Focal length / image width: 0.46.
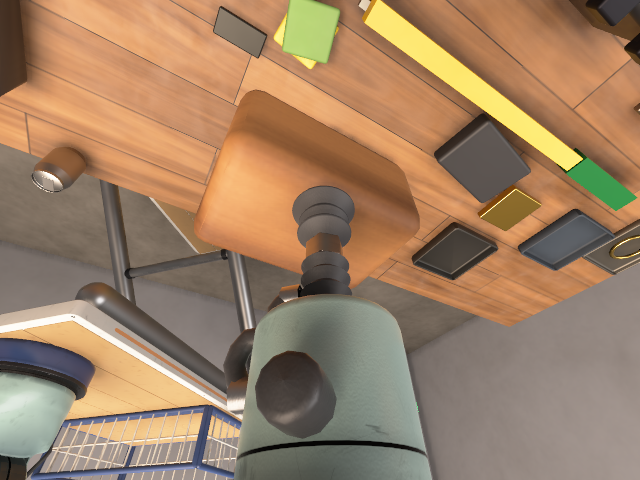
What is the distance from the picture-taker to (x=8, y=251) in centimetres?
166.5

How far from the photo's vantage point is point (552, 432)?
169.2cm

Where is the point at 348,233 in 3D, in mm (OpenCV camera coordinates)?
(10, -2, 112)

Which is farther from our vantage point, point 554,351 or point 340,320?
point 554,351

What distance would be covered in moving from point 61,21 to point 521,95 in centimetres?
60.8

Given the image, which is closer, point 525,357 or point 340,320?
point 340,320

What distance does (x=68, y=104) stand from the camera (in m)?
0.441

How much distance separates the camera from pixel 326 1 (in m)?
0.360

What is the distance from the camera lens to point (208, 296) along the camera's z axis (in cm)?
209.3

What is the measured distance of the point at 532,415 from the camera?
180.2 centimetres

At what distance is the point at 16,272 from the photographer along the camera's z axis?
162.4cm

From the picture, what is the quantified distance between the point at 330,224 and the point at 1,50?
1.616 feet

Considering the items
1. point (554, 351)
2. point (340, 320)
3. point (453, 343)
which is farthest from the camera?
point (453, 343)

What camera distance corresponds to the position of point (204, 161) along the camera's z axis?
511 mm

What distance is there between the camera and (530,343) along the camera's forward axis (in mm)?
1943

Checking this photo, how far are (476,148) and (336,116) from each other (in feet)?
0.717

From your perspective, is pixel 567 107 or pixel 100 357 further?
pixel 100 357

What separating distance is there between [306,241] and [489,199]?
0.529 metres

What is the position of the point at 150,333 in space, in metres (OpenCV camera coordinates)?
(-0.299, 0.165, 0.541)

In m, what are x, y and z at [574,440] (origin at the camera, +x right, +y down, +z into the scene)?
(1.326, 1.045, 1.600)

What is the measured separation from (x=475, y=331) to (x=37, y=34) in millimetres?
2625

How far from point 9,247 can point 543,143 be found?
237.7 cm

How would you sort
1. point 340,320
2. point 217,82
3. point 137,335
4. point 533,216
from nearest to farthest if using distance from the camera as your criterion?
point 340,320 → point 217,82 → point 137,335 → point 533,216
